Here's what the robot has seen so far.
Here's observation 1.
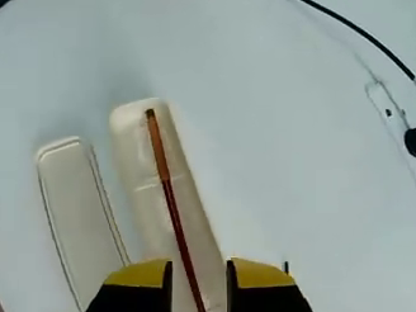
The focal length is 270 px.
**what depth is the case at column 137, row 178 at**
208 mm

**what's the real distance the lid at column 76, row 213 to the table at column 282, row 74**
240 mm

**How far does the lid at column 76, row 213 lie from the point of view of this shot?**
196 mm

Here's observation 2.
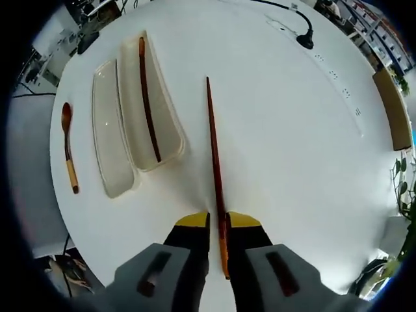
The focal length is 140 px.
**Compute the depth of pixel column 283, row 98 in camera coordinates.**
144 mm

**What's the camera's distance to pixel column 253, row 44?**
160 mm

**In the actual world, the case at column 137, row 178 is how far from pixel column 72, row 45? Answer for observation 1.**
172 mm

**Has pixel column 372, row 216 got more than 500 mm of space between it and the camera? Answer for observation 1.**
No

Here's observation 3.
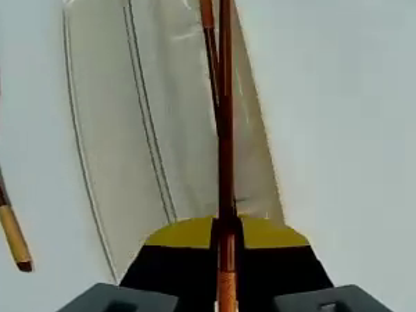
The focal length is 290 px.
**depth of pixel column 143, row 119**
185 mm

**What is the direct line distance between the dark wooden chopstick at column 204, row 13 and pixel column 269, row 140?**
94 mm

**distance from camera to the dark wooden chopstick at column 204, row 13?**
176 mm

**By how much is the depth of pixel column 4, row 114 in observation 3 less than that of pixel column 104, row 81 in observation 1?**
47 mm

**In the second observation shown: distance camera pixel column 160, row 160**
130 mm

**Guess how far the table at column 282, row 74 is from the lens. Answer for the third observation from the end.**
269 mm

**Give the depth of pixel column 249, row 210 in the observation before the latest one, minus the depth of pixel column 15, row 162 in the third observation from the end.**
-77 mm

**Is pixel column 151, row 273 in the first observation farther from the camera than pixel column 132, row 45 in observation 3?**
No

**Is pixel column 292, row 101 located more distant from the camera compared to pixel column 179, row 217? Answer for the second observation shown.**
Yes

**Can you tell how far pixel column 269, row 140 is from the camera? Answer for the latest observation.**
179 mm

